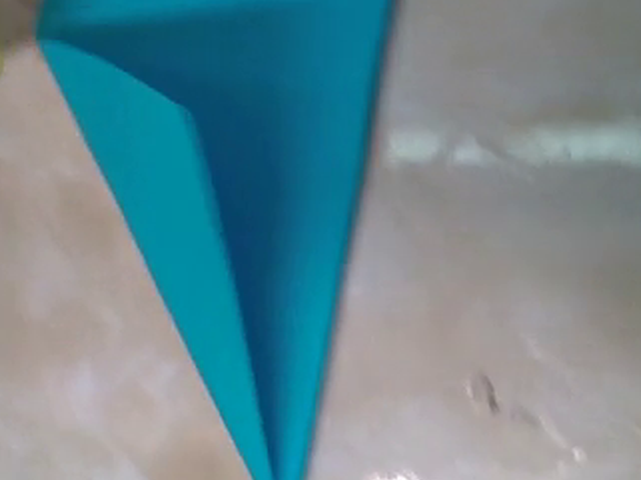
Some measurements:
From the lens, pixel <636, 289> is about 12 cm away.
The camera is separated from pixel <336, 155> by 15 cm.
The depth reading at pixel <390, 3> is 14 cm.
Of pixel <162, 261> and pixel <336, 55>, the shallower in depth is pixel <336, 55>.
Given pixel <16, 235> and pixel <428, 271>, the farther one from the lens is pixel <16, 235>.
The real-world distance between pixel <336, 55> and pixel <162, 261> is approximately 6 cm.
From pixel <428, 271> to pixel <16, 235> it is 12 cm.
